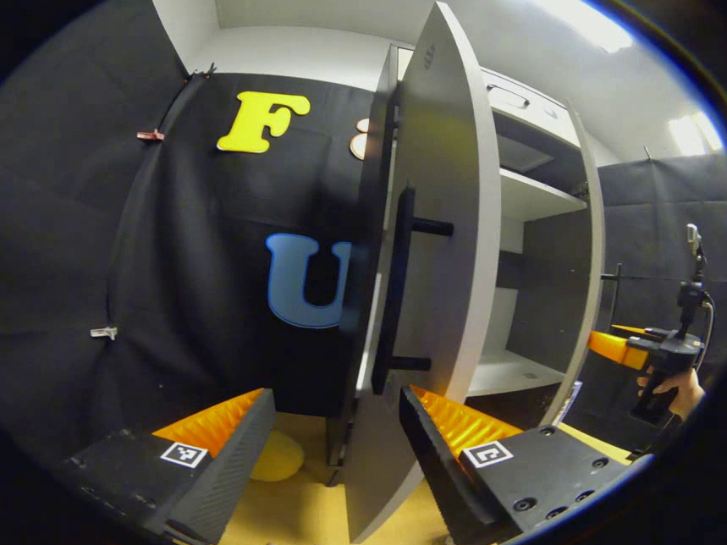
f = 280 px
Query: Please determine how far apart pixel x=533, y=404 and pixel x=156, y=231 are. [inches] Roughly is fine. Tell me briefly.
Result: The 3D distance between pixel x=533, y=404 and pixel x=156, y=231 comes to 48 in.
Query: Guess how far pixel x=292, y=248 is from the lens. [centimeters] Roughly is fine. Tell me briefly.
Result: From where the picture was taken, pixel x=292, y=248 is about 83 cm away.
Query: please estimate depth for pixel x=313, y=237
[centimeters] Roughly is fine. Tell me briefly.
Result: Relative to the camera, pixel x=313, y=237 sits at a depth of 85 cm.
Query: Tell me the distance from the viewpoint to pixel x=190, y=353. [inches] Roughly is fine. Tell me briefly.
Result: The camera is separated from pixel x=190, y=353 by 28 in.
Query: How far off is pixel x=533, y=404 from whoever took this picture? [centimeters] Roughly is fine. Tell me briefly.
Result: Pixel x=533, y=404 appears at a camera distance of 53 cm.
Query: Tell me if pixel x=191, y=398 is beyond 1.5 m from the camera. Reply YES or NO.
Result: NO.
